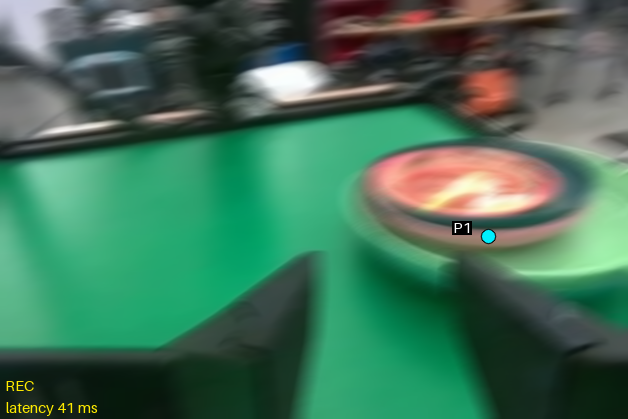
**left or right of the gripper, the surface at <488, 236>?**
right

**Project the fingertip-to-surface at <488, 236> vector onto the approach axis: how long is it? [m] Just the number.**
0.162

